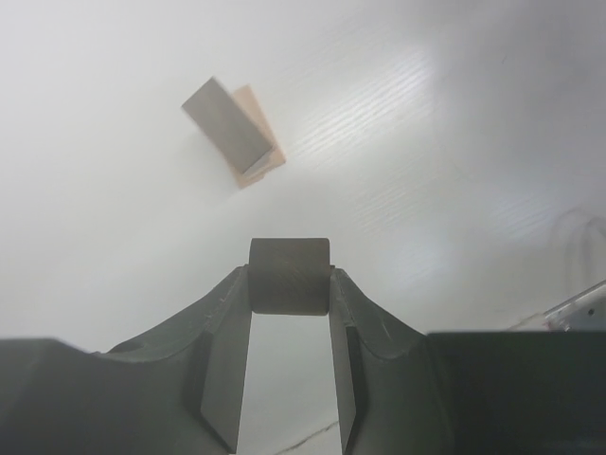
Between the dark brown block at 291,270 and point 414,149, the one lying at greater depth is point 414,149.
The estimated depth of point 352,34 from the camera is 33 centimeters.
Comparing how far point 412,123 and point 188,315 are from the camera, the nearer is point 188,315.
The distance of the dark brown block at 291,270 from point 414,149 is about 25 centimeters.
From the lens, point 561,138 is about 34 centimeters away.
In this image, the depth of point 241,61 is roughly 33 centimeters.
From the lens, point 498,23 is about 33 centimeters away.
